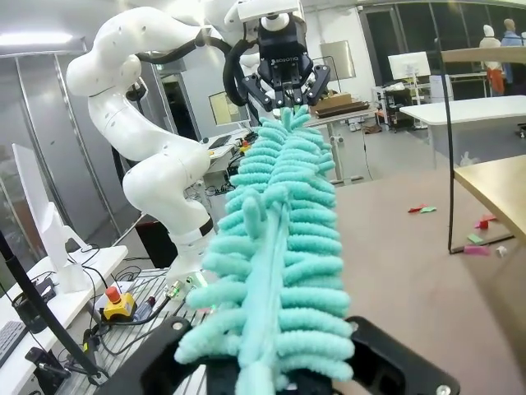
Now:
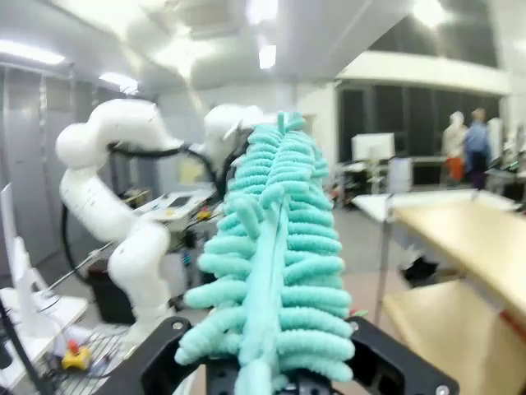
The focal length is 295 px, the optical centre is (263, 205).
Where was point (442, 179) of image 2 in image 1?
[486, 93]
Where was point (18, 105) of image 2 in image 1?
[38, 90]
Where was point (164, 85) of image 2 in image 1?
hidden
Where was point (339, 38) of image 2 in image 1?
out of view
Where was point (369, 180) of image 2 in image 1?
[413, 98]
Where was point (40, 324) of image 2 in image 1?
[77, 278]
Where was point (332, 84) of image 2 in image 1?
[355, 9]
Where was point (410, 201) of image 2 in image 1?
[457, 105]
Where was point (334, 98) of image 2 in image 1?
[360, 22]
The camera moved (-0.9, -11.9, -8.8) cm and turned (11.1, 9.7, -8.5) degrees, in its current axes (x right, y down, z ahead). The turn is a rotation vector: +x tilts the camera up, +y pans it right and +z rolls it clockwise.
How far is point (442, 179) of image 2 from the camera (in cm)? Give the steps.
Match in image 1: (486, 93)
Lens distortion: too large to triangulate
Depth by eye ≈ 643.6 cm
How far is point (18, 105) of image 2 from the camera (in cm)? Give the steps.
Match in image 1: (38, 90)
Lens distortion: too large to triangulate
Depth by eye ≈ 215.2 cm
